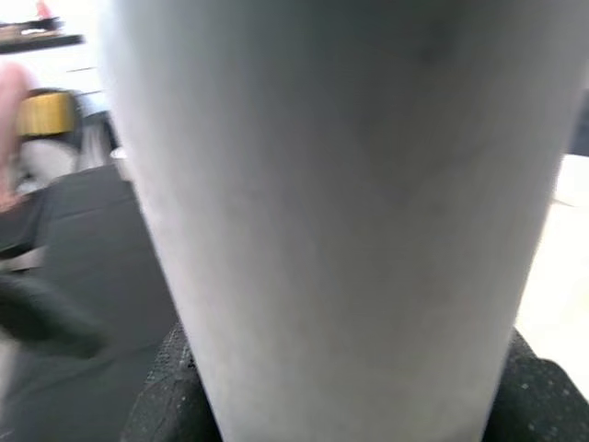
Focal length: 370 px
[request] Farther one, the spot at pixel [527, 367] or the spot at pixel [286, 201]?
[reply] The spot at pixel [527, 367]
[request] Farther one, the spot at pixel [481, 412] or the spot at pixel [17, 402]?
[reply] The spot at pixel [17, 402]
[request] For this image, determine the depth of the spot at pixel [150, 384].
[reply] ~0.062 m
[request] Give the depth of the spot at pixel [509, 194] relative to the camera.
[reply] ~0.043 m
